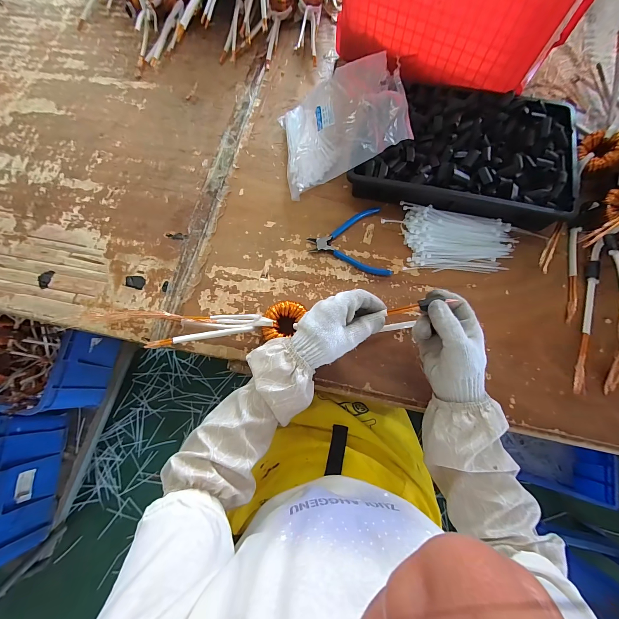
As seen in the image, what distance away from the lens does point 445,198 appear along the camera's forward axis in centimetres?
47.8

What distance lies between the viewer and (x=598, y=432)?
1.354ft

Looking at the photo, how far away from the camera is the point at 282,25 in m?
0.658

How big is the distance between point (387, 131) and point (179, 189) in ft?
1.253

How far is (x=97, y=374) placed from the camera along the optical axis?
93.9 centimetres

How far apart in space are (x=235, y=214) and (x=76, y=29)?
680 mm

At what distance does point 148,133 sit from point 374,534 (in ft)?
2.490

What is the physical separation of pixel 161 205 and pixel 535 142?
0.665 metres

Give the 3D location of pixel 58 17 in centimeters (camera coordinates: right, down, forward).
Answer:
(-62.5, -72.7, 70.5)

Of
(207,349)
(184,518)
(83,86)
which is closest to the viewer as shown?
(184,518)

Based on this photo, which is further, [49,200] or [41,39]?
[41,39]

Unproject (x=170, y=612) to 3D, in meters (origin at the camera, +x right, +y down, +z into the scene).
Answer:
(-0.097, 0.210, 0.197)

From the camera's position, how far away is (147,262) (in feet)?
1.617

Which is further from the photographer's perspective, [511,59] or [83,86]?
[83,86]

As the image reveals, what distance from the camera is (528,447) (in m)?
1.040

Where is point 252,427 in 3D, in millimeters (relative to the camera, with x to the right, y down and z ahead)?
(-69, 142, 342)

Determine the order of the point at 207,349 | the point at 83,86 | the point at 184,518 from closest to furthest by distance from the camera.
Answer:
the point at 184,518
the point at 207,349
the point at 83,86

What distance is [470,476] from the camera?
1.114 feet

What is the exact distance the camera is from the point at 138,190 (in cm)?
54.1

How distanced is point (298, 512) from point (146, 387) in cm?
108.8

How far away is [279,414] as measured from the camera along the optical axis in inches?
13.96

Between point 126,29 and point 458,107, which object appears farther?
point 126,29

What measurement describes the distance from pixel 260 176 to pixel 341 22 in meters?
0.364
